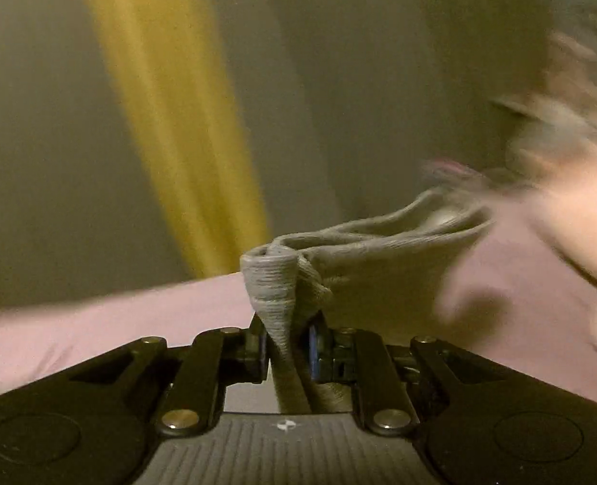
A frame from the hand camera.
Give me the range from the camera to the spot at pixel (320, 37).
39.0 inches.
At what distance from the camera does the spot at pixel (29, 103) appear?
37.2 inches.
is the spot at pixel (386, 357) more distant from the lens than the spot at pixel (32, 17)
Write 1 for yes and 0 for no.
0
Please report the distance between the lens and the spot at pixel (62, 112).
38.9 inches.
Give the depth of the spot at pixel (121, 57) relative to the camera.
36.2 inches.
What's the range from the camera to the spot at pixel (265, 78)?
40.6 inches.
